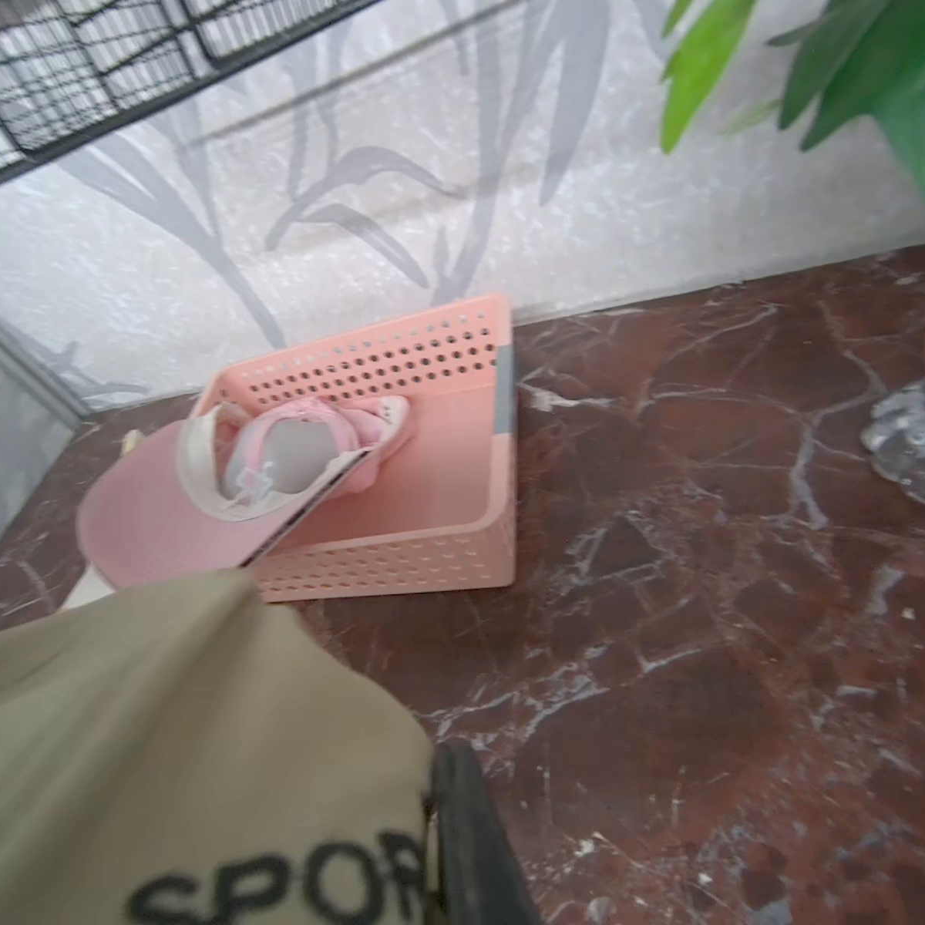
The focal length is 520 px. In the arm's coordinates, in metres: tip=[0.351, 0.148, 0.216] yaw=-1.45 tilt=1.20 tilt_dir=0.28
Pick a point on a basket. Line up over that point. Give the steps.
Basket: at (442, 550)
Spot straight below the gripper: (425, 762)
Offset right in the image ≈ -0.055 m (measured in the arm's xy plane; from this camera angle, the point appears right of the landing spot)
Offset up in the image ≈ 0.146 m
Image right, in the arm's axes = (cos(yaw), sin(yaw)) = (cos(-1.45), sin(-1.45)) = (0.121, -0.993)
Image up, in the arm's axes = (-sin(yaw), cos(yaw)) = (0.993, 0.121)
Move = offset right × image right + offset up × image up = -0.055 × (0.121, -0.993) + 0.146 × (0.993, 0.121) = (0.138, 0.072) m
Goal = tip + move = (0.351, 0.148) + (0.138, 0.072) = (0.489, 0.220) m
Length of the move = √(0.138² + 0.072²) = 0.156 m
Lined up already (within 0.02 m)? 0.156 ≥ 0.02, so no
